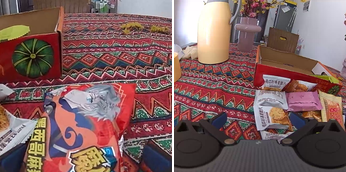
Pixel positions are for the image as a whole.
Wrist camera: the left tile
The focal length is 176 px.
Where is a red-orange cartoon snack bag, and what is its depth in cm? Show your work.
Pixel: (86, 123)
Opposite edges: (33, 134), (118, 145)
Span in pixels = sqrt((118 - 33)**2 + (145 - 134)**2) = 86 px
Physical span ~ 6.1 cm
Depth = focal length * physical span / span in pixels = 176 * 6.1 / 86 = 12.5 cm
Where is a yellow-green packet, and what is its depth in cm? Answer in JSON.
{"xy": [8, 34], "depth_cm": 19.8}
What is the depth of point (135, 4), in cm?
130.0
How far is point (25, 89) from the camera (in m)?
0.230
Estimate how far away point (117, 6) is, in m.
1.771
